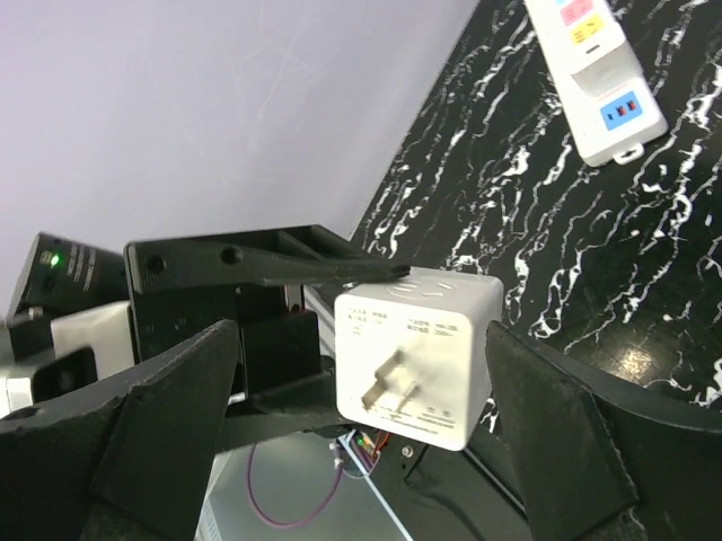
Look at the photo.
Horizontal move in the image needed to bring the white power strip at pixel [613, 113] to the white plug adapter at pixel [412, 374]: left.
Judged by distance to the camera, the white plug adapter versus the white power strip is closer.
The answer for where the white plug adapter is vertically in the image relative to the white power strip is down.
